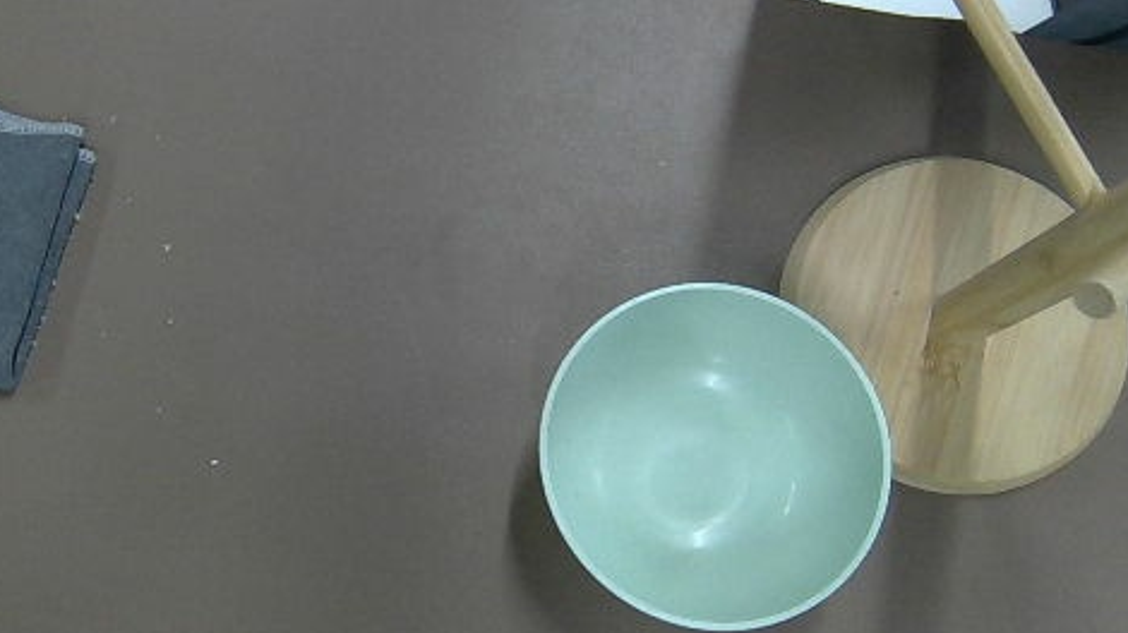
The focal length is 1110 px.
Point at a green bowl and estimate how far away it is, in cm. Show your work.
Position in the image: (714, 432)
Edge pixels: (541, 456), (889, 456)
Span in pixels = 889 − 541 = 348 px
True span ≈ 13.3 cm
Distance from the camera = focal length × true span / span in pixels = 1110 × 13.3 / 348 = 42.4 cm
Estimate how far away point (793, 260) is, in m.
0.493
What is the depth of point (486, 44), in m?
0.527
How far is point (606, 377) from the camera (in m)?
0.454
